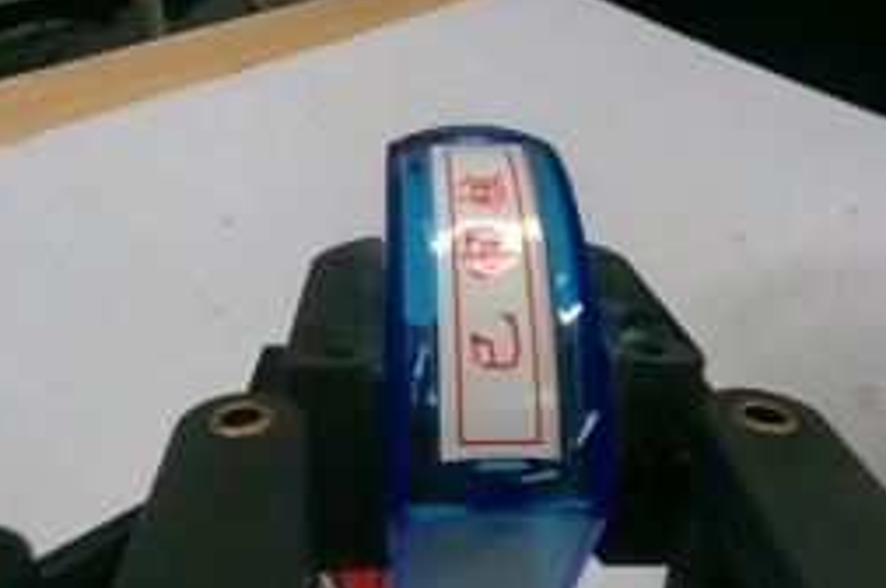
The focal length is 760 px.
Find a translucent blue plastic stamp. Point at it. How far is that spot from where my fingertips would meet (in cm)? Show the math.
Where the fingertips would meet: pixel (457, 321), depth ~ 10.8 cm
Translucent blue plastic stamp: pixel (499, 463), depth ~ 8.4 cm
Forward = object depth - fingertip depth = 8.4 - 10.8 = -2.4 cm
Right of the fingertips ~ 0.4 cm
Down from the fingertips ~ 1.7 cm
Straight-line distance = sqrt(forward**2 + right**2 + down**2) = sqrt((-2.4)**2 + 0.4**2 + 1.7**2) = 3.0 cm
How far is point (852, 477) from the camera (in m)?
0.069
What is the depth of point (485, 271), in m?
0.092
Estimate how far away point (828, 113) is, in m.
0.454
